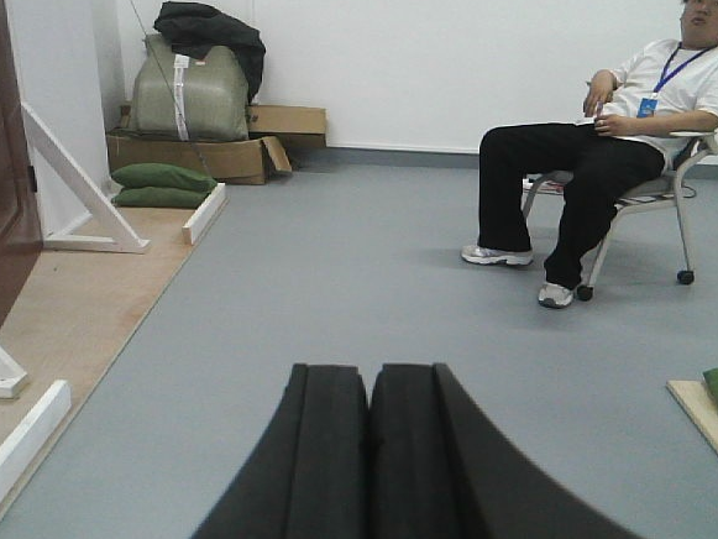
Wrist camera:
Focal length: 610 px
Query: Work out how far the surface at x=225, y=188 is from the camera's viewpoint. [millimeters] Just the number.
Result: 3334
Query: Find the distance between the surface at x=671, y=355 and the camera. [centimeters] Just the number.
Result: 193.3
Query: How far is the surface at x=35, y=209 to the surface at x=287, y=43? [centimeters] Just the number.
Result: 189.1
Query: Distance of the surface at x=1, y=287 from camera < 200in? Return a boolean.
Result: True
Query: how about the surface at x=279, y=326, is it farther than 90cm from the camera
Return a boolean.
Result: True
